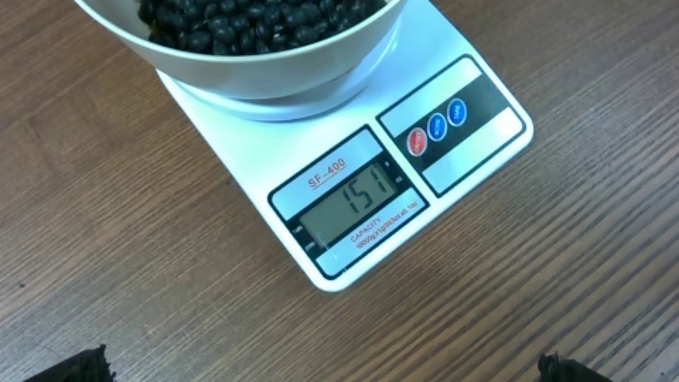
<question>Looking at this photo, what's the depth of the point at 542,177?</question>
<answer>about 268mm</answer>
<question>How much distance separates the camera from the point at 459,77?</question>
<answer>about 260mm</answer>
<question>camera to the point at 466,331 distance pls</question>
<answer>about 242mm</answer>
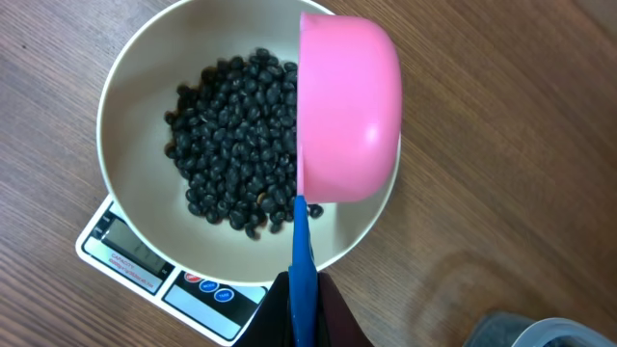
<question>Looking at this photo, what's the depth of the point at 511,189?</question>
<answer>about 314mm</answer>
<question>How much distance separates the camera from the point at 611,143?</question>
<answer>about 332mm</answer>
<question>camera to the point at 442,222 distance pls</question>
<answer>about 303mm</answer>
